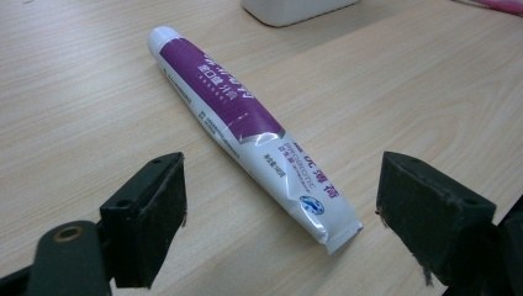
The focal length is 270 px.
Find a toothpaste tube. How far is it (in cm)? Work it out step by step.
Position in the image: (247, 123)
Opposite edges: (231, 155), (271, 115)
Apparent size = √((271 - 231)² + (155 - 115)²) = 57 px
Actual size ≈ 3.3 cm
Depth = focal length · actual size / apparent size = 270 · 3.3 / 57 = 15.6 cm
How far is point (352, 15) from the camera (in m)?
0.292
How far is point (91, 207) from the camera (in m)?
0.144
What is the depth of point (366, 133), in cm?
19.2
